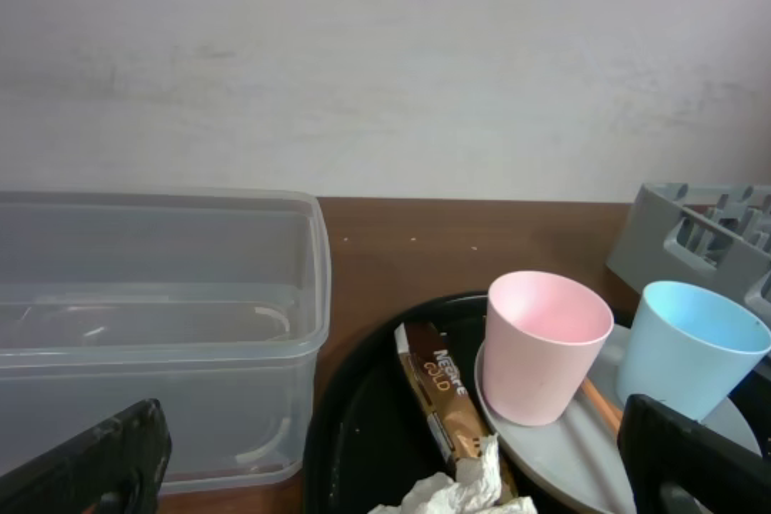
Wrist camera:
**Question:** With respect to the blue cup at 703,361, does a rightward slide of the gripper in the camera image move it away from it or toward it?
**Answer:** toward it

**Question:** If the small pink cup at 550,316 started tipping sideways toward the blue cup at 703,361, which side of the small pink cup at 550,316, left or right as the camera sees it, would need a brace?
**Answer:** right

